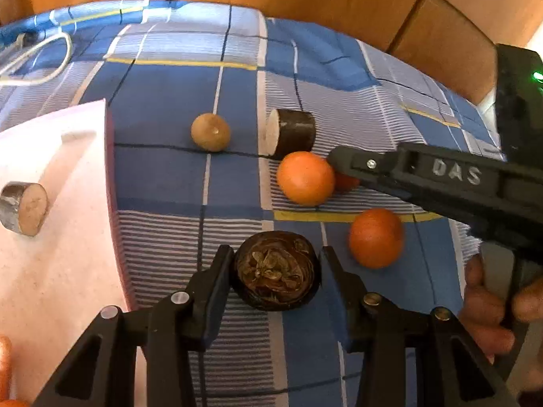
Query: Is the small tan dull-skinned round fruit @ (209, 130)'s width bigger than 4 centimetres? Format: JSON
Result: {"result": false}
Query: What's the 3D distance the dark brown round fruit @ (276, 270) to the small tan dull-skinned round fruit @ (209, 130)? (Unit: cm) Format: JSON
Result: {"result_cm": 9.9}
